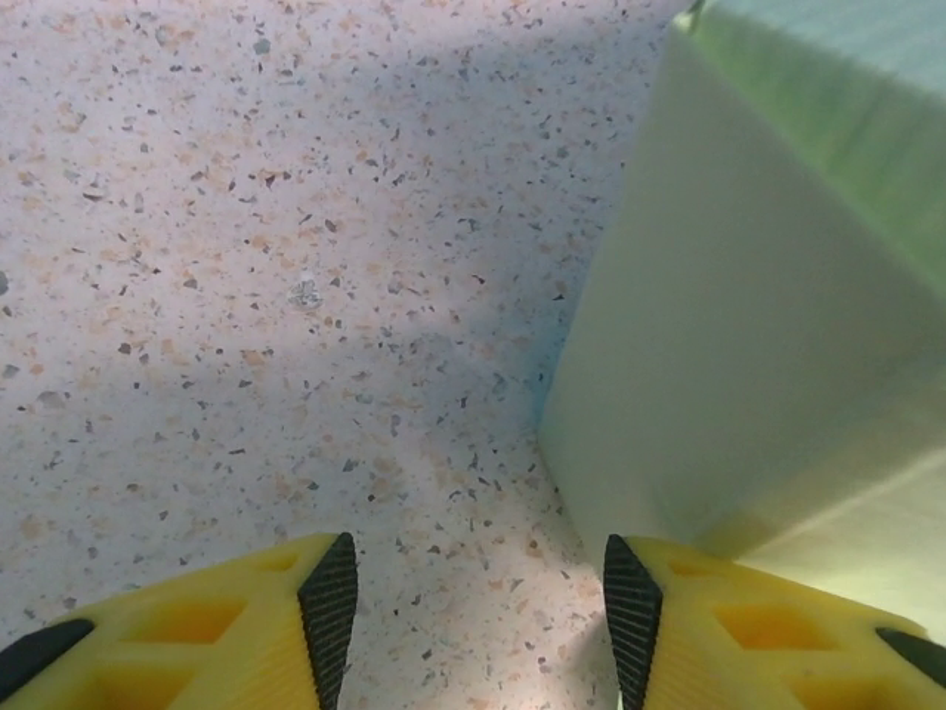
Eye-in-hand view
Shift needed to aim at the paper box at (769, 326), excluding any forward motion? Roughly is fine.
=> right 0.03 meters / up 0.05 meters
